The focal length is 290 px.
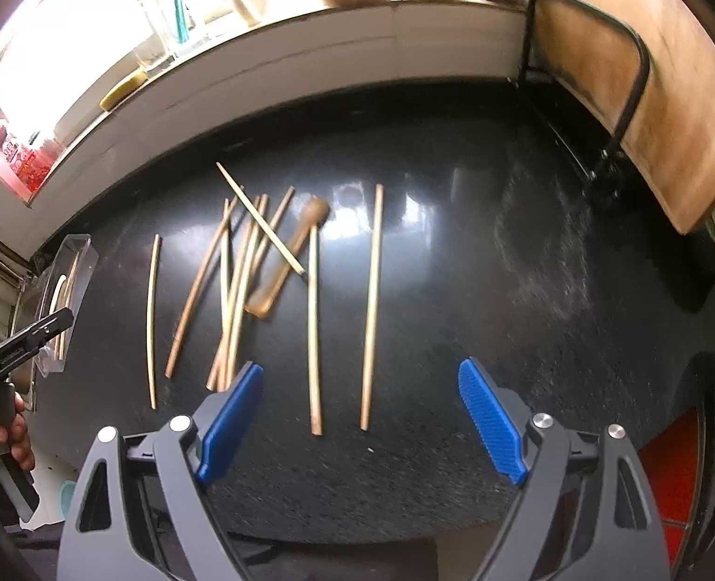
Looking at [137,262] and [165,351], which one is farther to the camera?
[137,262]

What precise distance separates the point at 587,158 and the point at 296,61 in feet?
1.437

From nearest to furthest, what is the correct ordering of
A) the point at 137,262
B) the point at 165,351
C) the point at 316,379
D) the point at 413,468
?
the point at 413,468 → the point at 316,379 → the point at 165,351 → the point at 137,262

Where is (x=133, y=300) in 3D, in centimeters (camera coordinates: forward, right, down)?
(31.4, -31.6, 1.4)

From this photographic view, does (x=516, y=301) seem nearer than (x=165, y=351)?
Yes

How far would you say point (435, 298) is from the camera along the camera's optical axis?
252 mm

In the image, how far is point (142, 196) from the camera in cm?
42.2

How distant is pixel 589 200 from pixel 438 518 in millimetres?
396

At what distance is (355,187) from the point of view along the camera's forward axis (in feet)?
1.066

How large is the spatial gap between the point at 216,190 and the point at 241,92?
0.163 metres

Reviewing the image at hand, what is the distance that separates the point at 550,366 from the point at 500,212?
171mm

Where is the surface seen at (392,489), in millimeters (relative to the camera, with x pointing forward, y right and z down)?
(189, 28, 160)

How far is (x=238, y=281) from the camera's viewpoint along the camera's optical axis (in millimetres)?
281

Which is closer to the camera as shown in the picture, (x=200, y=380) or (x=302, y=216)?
(x=200, y=380)

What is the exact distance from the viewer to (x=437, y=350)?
0.233 m

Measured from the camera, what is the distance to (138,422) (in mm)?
239

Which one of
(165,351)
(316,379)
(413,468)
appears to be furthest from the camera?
(165,351)

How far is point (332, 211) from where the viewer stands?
314mm

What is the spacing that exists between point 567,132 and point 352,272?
0.397m

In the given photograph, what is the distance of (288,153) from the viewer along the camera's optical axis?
377 millimetres

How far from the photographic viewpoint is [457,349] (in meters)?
0.230

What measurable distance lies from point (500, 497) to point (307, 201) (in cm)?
36.4

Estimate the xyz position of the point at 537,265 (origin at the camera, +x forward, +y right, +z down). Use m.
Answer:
(0.248, 0.181, -0.025)
